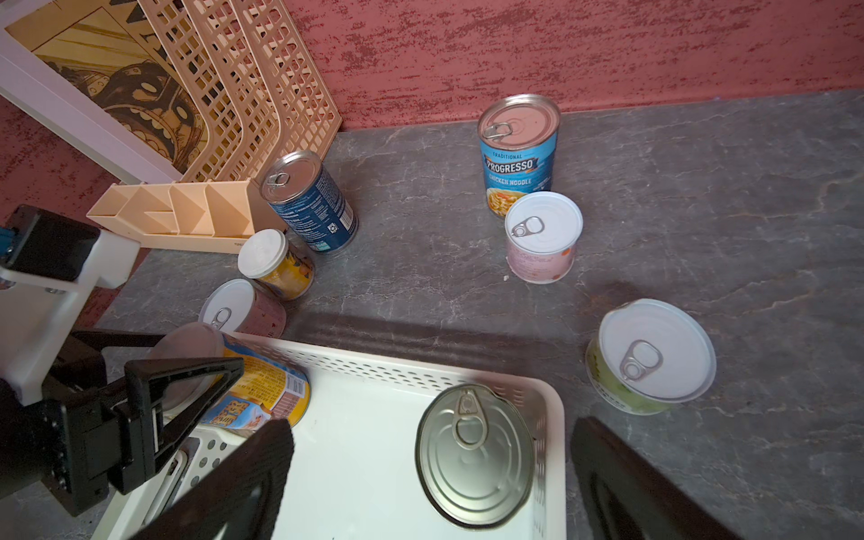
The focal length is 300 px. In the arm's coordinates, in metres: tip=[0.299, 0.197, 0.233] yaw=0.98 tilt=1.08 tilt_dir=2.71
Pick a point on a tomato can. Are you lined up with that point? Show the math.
Tomato can: at (474, 468)
Going straight down, the gripper lands at: (478, 462)
Gap right in the picture ≈ -0.003 m
Gap up in the picture ≈ -0.003 m
Picture right, in the arm's axes = (cos(yaw), sin(yaw)) = (cos(0.98), sin(0.98)) = (0.557, 0.830)
Picture up, in the arm's axes = (-sin(yaw), cos(yaw)) = (-0.830, 0.557)
Move = gap right × picture right + gap up × picture up = -0.003 × (0.557, 0.830) + (-0.003) × (-0.830, 0.557) = (0.001, -0.004) m
Goal = tip + move = (0.299, 0.197) + (0.001, -0.004) = (0.300, 0.193) m
Length of the move = √(0.001² + (-0.004)²) = 0.004 m
Lined up (within 0.02 m)? 0.004 < 0.02, so yes
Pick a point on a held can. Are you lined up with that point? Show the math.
Held can: at (264, 381)
Going straight down, the gripper lands at: (478, 462)
Gap right in the picture ≈ -0.198 m
Gap up in the picture ≈ 0.061 m
Picture right, in the arm's axes = (cos(yaw), sin(yaw)) = (cos(0.98), sin(0.98)) = (0.557, 0.830)
Picture up, in the arm's axes = (-sin(yaw), cos(yaw)) = (-0.830, 0.557)
Move = gap right × picture right + gap up × picture up = -0.198 × (0.557, 0.830) + 0.061 × (-0.830, 0.557) = (-0.161, -0.130) m
Goal = tip + move = (0.299, 0.197) + (-0.161, -0.130) = (0.138, 0.067) m
Length of the move = √((-0.161)² + (-0.130)²) = 0.207 m
Lined up (within 0.02 m)? 0.207 ≥ 0.02, so no
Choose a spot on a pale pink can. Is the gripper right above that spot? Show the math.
Pale pink can: at (543, 238)
Going straight down, the gripper lands at: (478, 462)
Gap right in the picture ≈ 0.074 m
Gap up in the picture ≈ 0.183 m
Picture right, in the arm's axes = (cos(yaw), sin(yaw)) = (cos(0.98), sin(0.98)) = (0.557, 0.830)
Picture up, in the arm's axes = (-sin(yaw), cos(yaw)) = (-0.830, 0.557)
Move = gap right × picture right + gap up × picture up = 0.074 × (0.557, 0.830) + 0.183 × (-0.830, 0.557) = (-0.111, 0.163) m
Goal = tip + move = (0.299, 0.197) + (-0.111, 0.163) = (0.188, 0.360) m
Length of the move = √((-0.111)² + 0.163²) = 0.197 m
Lined up (within 0.02 m)? 0.197 ≥ 0.02, so no
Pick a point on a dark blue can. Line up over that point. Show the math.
Dark blue can: at (313, 210)
Going straight down, the gripper lands at: (478, 462)
Gap right in the picture ≈ -0.190 m
Gap up in the picture ≈ 0.257 m
Picture right, in the arm's axes = (cos(yaw), sin(yaw)) = (cos(0.98), sin(0.98)) = (0.557, 0.830)
Picture up, in the arm's axes = (-sin(yaw), cos(yaw)) = (-0.830, 0.557)
Move = gap right × picture right + gap up × picture up = -0.190 × (0.557, 0.830) + 0.257 × (-0.830, 0.557) = (-0.319, -0.015) m
Goal = tip + move = (0.299, 0.197) + (-0.319, -0.015) = (-0.020, 0.182) m
Length of the move = √((-0.319)² + (-0.015)²) = 0.319 m
Lined up before moving (within 0.02 m)? 0.319 ≥ 0.02, so no
